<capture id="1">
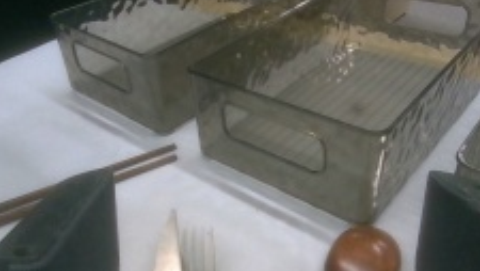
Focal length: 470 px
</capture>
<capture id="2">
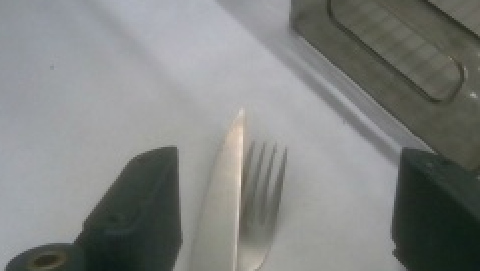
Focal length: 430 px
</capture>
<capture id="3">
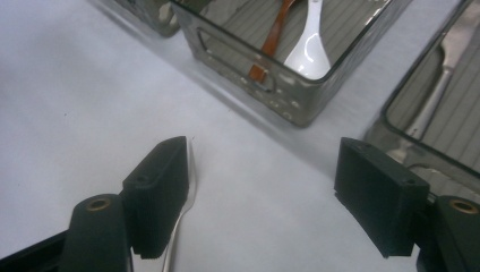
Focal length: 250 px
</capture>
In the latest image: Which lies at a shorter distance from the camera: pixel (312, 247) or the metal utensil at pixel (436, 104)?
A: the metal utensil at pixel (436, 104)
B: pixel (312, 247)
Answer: B
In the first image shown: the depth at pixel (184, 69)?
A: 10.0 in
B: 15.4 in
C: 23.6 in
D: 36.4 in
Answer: B
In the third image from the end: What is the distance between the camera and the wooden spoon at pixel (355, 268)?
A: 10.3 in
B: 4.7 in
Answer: A
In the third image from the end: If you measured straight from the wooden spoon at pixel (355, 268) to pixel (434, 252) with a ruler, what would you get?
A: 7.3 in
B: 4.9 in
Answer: A
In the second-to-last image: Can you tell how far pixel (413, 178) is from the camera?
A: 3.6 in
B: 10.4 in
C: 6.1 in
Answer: A
